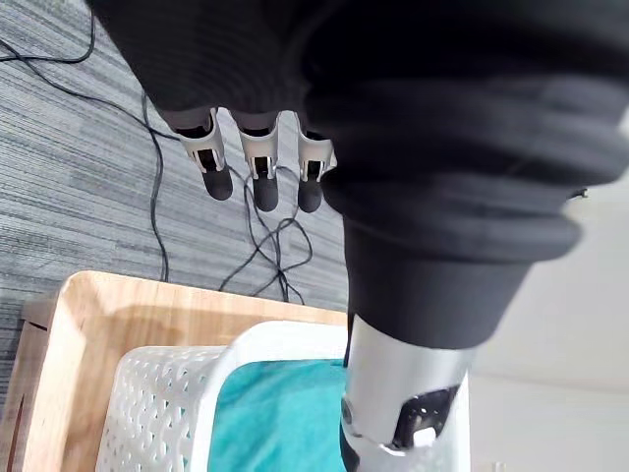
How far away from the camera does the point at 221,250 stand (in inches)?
28.96

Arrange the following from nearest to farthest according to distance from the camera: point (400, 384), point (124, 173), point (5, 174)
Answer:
1. point (400, 384)
2. point (5, 174)
3. point (124, 173)

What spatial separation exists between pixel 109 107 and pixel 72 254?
11.53 inches

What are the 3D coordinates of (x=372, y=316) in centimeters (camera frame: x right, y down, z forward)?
(1.1, 1.6, 6.6)

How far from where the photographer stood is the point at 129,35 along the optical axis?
0.062 meters

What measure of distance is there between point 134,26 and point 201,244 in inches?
27.04

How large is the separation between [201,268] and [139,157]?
0.267m

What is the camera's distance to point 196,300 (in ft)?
0.674

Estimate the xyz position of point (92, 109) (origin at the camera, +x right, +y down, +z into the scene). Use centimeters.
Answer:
(-43.3, -25.6, 56.1)

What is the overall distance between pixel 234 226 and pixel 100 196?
0.285 meters

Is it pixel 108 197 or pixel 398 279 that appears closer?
pixel 398 279

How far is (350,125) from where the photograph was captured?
0.058 metres

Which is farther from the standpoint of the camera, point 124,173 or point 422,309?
point 124,173

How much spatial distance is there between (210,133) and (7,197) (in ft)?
1.886

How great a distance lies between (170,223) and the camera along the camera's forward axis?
64.9 cm

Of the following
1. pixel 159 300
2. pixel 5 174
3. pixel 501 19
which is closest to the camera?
pixel 501 19

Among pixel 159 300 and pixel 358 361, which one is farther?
pixel 159 300

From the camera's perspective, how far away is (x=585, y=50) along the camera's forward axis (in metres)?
0.043

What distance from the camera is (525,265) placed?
61mm

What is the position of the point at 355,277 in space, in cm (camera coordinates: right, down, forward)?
(0.8, 0.8, 7.1)

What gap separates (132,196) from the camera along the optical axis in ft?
1.963

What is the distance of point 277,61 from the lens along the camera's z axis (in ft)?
0.207

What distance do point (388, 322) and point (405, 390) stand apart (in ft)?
0.063
